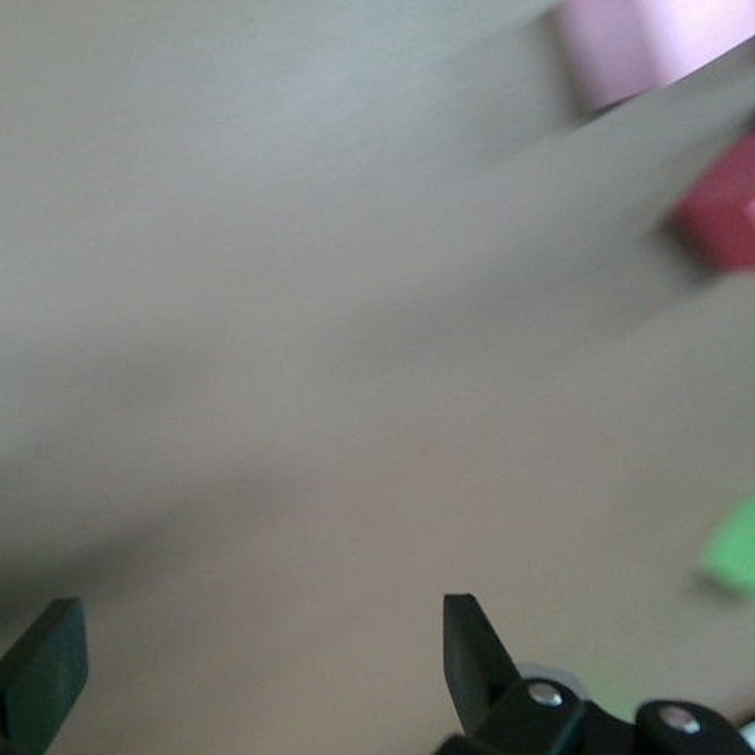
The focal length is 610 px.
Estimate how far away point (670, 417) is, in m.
0.407
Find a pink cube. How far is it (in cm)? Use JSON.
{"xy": [744, 208], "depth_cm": 33.9}
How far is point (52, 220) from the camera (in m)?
0.307
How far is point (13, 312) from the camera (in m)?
0.313
